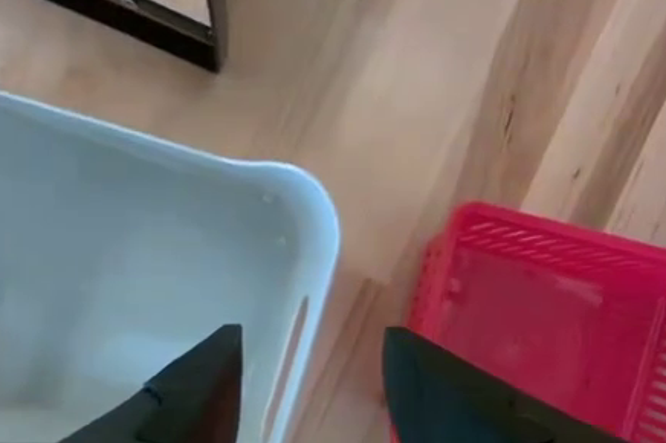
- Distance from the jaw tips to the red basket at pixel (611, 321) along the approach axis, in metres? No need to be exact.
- 0.12 metres
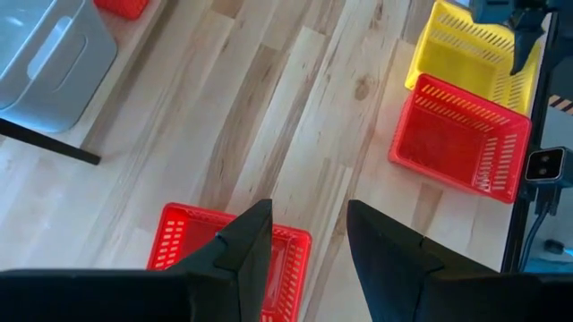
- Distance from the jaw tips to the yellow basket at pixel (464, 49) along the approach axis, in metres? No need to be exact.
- 0.36 metres
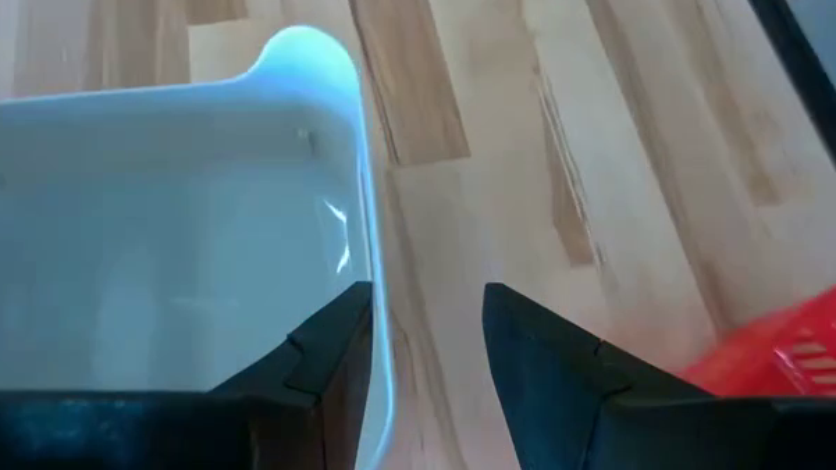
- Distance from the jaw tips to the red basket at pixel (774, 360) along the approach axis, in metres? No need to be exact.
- 0.06 metres
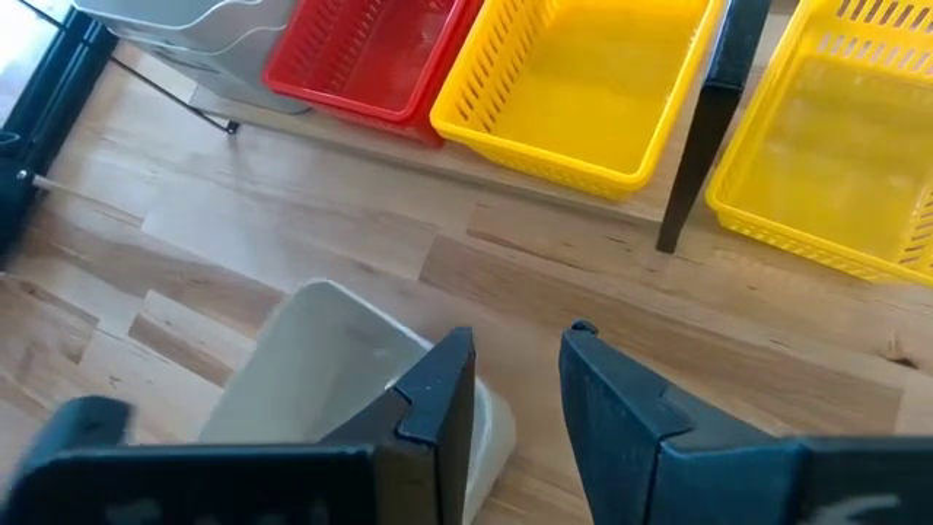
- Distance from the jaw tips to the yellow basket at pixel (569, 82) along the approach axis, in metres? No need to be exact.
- 0.22 metres
